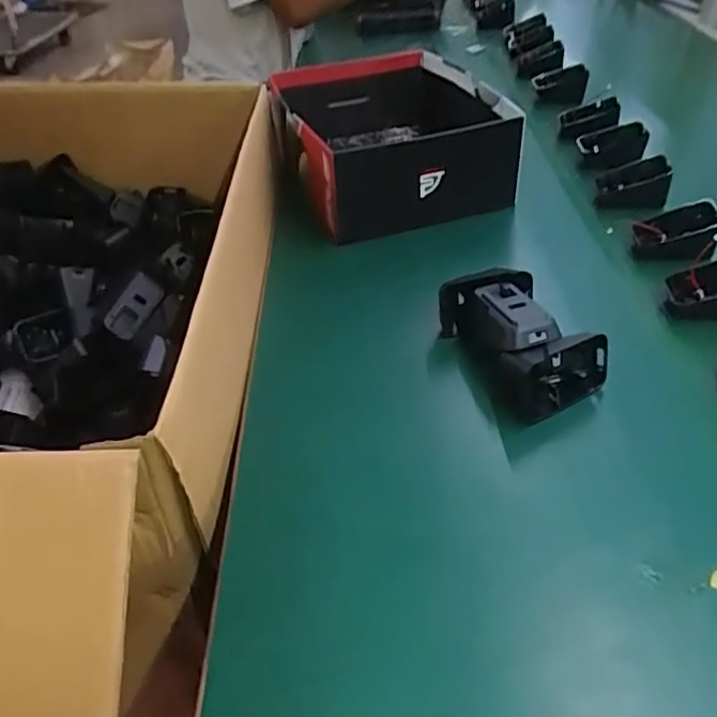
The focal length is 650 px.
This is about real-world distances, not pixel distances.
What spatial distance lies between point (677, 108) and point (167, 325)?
48.68 inches

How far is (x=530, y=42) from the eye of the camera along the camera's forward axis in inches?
40.13

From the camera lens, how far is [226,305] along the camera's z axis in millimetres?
466

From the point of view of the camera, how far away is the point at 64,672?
30.3cm

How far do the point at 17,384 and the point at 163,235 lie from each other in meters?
0.217

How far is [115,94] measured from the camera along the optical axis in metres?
0.759

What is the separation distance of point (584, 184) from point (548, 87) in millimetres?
283

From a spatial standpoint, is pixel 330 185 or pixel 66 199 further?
pixel 66 199

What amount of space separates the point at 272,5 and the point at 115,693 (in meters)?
1.002

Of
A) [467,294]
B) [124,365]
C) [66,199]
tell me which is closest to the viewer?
[467,294]

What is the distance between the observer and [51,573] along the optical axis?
0.987 ft

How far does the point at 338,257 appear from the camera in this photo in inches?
24.27

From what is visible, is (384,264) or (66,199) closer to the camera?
(384,264)

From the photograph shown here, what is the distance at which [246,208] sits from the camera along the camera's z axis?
19.49 inches

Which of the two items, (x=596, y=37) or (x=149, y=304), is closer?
(x=149, y=304)

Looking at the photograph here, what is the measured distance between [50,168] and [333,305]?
1.185 feet

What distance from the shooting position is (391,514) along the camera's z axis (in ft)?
1.707

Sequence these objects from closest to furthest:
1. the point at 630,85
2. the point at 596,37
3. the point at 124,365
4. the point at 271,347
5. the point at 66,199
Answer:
the point at 124,365 < the point at 271,347 < the point at 66,199 < the point at 630,85 < the point at 596,37

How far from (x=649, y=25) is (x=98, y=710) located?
5.279ft

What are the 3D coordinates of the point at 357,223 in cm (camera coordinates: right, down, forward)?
(-0.1, -12.9, 61.5)

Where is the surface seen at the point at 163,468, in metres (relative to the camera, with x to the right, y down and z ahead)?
(-0.103, 0.058, 0.341)

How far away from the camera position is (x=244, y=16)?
1030mm

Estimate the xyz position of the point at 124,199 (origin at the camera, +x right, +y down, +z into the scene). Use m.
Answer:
(-0.266, -0.181, 0.735)
